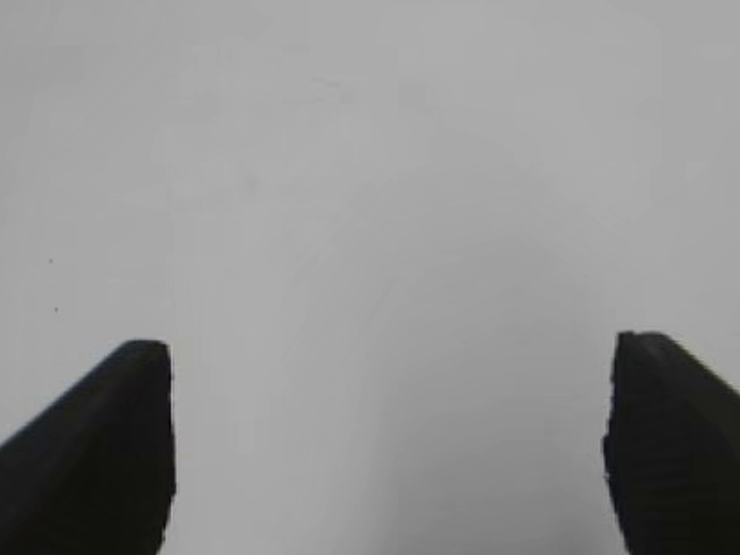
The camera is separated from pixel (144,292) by 429mm.
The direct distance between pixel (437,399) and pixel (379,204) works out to 109mm.
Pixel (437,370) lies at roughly 392mm from the camera.
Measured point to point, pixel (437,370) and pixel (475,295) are 41mm apart.
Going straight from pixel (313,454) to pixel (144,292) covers 118mm.
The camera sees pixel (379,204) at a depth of 443mm.
